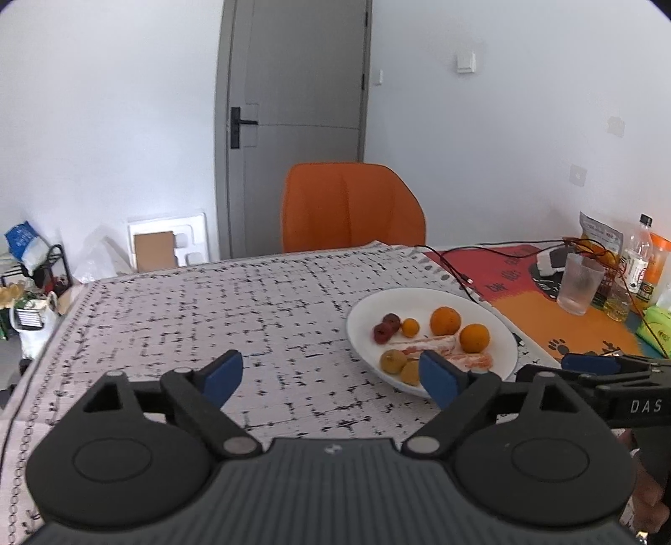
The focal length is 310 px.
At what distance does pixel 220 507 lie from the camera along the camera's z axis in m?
0.040

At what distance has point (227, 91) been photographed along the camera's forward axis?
4.453ft

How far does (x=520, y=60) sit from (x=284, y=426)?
1.166m

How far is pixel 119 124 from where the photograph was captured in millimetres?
1209

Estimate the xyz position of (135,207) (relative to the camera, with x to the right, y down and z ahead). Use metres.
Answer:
(-1.088, -0.400, 1.438)

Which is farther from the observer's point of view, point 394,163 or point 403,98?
point 394,163

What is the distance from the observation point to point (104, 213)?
1369 millimetres

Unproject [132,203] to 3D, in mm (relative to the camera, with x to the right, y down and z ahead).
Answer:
(-1098, -419, 1423)

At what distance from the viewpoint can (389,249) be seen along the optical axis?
2.170 feet

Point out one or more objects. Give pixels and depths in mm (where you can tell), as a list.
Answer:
- glass (581,285)
- orange chair (351,206): 917 mm

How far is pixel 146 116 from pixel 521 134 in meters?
1.700

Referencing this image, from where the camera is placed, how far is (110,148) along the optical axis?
1.241m

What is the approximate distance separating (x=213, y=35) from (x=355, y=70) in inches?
33.61

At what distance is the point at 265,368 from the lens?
323 mm

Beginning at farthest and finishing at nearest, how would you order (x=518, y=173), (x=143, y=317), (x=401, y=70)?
(x=401, y=70), (x=518, y=173), (x=143, y=317)

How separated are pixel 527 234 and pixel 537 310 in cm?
51.8

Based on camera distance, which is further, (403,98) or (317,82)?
(317,82)

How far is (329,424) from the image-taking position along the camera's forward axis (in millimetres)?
261
